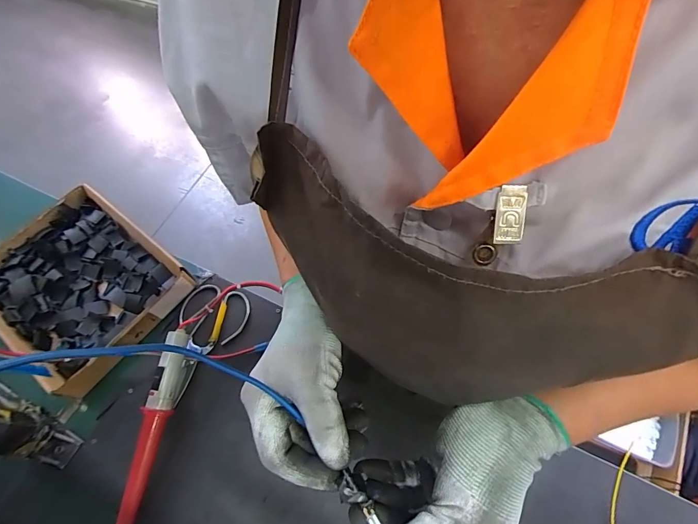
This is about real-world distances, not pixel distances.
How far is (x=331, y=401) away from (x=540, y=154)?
195 millimetres

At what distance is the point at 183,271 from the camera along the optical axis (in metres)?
0.59

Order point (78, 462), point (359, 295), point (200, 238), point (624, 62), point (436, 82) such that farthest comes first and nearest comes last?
point (200, 238)
point (78, 462)
point (359, 295)
point (436, 82)
point (624, 62)

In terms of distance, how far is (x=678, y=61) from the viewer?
0.376 ft

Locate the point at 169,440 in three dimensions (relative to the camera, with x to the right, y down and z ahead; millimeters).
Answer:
(-250, 249, 513)

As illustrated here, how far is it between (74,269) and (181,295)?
0.23m

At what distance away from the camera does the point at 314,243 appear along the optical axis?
204 mm

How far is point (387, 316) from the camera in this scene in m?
0.19

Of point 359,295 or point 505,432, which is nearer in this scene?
point 359,295

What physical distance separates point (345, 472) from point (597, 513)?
0.40m

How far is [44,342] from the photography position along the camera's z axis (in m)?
0.60

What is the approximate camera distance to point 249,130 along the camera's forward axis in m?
0.20

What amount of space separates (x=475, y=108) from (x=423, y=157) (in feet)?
0.10

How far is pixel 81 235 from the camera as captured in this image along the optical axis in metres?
0.70

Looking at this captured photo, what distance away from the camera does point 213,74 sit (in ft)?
0.64

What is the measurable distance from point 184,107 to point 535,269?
0.685 feet

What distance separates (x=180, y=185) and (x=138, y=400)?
1626mm

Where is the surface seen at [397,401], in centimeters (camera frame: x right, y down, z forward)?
(7.2, 21.1, 55.4)

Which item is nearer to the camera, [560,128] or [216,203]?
[560,128]

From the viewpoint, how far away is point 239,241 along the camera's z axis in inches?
65.45

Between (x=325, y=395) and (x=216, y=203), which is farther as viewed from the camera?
(x=216, y=203)

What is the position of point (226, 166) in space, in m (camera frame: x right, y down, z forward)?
(-0.078, -0.061, 0.243)

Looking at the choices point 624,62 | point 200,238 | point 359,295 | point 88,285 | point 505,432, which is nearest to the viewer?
point 624,62
